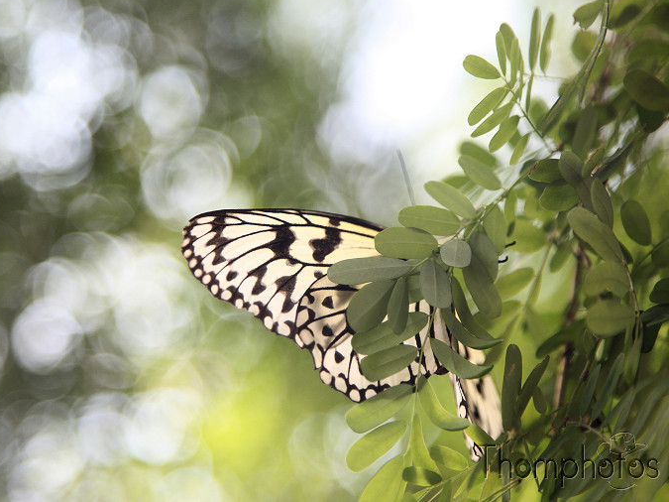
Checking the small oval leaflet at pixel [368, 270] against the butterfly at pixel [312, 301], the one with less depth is the small oval leaflet.
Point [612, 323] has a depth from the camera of 125 mm.
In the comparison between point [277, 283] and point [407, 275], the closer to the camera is point [407, 275].
